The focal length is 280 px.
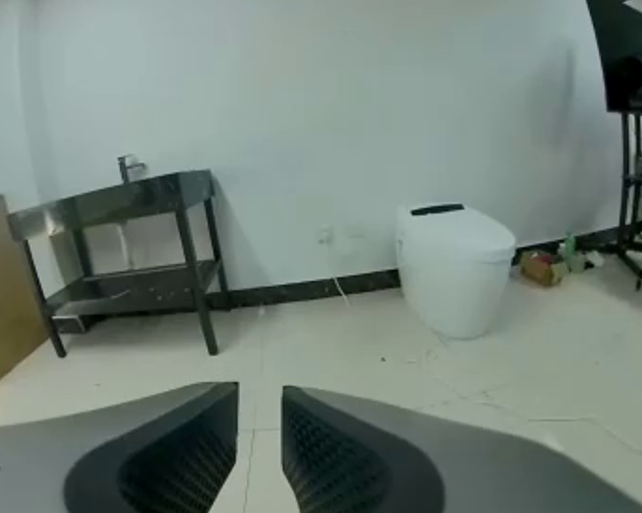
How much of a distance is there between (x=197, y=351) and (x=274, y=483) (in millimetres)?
838

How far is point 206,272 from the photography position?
4.555 feet

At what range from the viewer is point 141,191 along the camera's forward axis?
38.57 inches

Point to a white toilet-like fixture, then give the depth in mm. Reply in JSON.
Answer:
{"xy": [457, 264], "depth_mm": 1120}

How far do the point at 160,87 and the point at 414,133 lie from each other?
1.498 meters

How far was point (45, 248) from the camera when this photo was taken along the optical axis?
1254 millimetres

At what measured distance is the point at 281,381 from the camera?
1.110 m

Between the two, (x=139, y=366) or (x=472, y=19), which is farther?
(x=472, y=19)

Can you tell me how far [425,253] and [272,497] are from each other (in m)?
1.091

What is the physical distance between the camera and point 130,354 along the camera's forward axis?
50.20 inches

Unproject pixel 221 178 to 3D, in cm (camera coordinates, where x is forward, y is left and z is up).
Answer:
(150.6, 55.7, 44.7)

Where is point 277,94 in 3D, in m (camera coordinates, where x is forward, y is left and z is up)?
(1.406, 0.212, 0.890)

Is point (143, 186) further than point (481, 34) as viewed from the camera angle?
No

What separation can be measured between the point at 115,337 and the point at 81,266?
0.580m

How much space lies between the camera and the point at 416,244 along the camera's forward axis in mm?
1324

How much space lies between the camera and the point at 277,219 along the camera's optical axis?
1.623 meters

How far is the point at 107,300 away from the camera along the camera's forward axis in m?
1.112

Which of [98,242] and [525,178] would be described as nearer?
[98,242]
